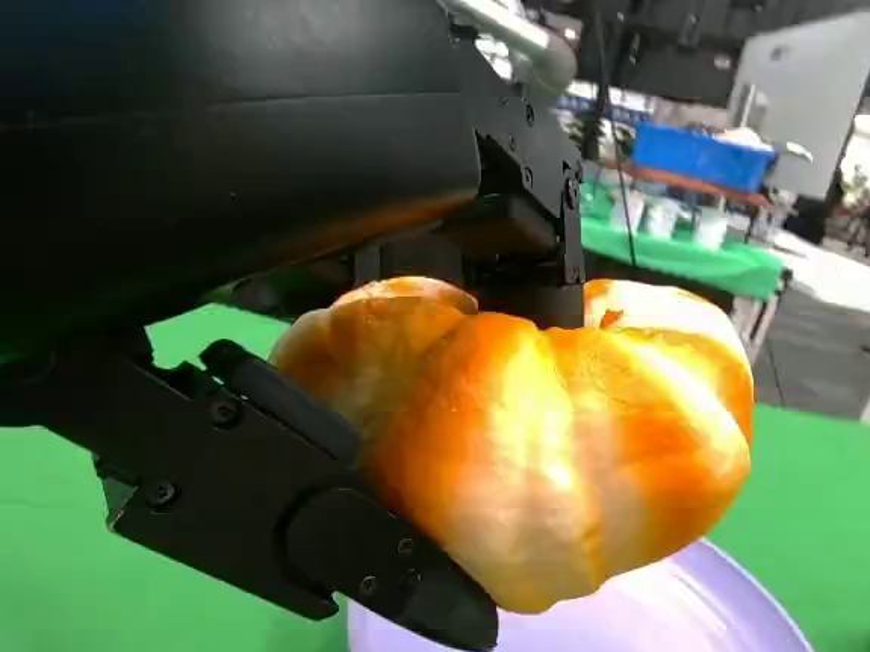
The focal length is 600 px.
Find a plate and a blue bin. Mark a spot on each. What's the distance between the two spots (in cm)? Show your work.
Plate: pixel (681, 643), depth ≈ 26.8 cm
Blue bin: pixel (728, 165), depth ≈ 104.4 cm
Difference across the image ≈ 58.3 cm
Depth difference = 104.4 - 26.8 = 77.6 cm
Total distance = sqrt(difference across the image^2 + depth difference^2) = sqrt(58.3^2 + 77.6^2) = 97.1 cm
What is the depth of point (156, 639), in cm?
22.4
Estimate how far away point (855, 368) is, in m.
3.219
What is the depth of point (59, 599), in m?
0.231
